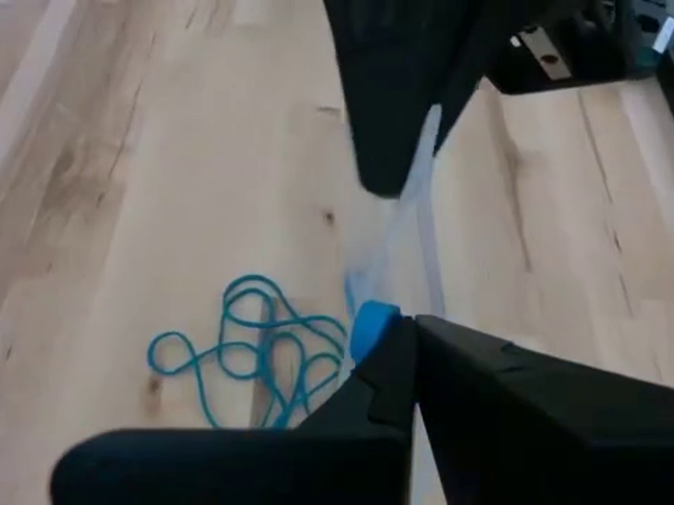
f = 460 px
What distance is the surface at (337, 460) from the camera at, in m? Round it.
0.03 meters
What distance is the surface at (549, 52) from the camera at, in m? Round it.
0.17 meters
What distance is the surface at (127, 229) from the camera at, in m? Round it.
0.28 meters
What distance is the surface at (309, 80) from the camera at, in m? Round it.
0.35 meters
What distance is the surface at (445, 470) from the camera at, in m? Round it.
0.08 meters
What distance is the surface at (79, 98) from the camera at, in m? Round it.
0.32 meters
